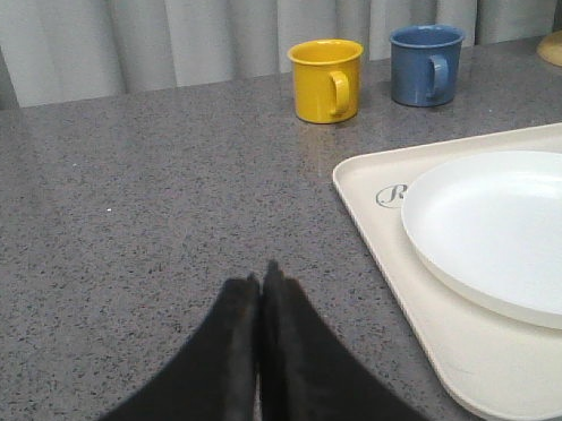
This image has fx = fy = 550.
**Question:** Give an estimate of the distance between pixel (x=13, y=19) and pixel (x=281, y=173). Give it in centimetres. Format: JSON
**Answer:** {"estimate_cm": 39.3}

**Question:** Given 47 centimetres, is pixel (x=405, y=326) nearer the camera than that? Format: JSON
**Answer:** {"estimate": true}

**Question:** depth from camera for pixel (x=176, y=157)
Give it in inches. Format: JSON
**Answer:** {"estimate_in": 21.6}

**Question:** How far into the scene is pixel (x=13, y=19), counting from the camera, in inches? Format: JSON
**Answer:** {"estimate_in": 25.3}

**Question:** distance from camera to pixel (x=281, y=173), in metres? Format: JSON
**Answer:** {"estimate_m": 0.506}

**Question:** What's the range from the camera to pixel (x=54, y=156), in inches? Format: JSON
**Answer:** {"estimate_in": 22.4}

